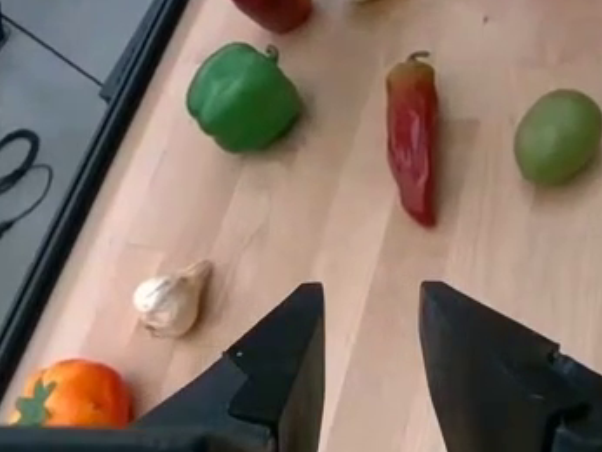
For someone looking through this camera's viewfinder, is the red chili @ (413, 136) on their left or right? Right
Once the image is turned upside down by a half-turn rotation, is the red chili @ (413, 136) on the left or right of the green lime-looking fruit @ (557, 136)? Right
